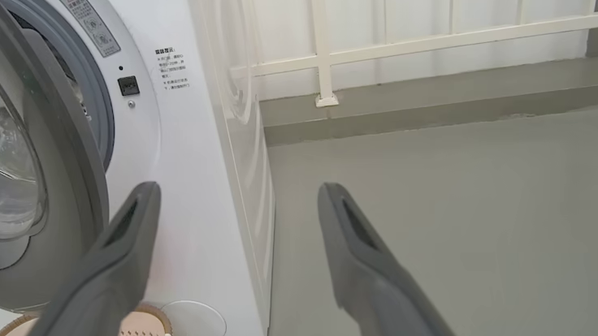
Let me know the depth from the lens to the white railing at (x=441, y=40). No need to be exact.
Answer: 5 feet
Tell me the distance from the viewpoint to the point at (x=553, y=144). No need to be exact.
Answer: 4 feet
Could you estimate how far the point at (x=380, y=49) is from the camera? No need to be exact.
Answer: 5 feet
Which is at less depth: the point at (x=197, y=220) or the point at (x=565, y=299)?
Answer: The point at (x=197, y=220)
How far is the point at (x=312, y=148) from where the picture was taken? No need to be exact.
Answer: 4 feet
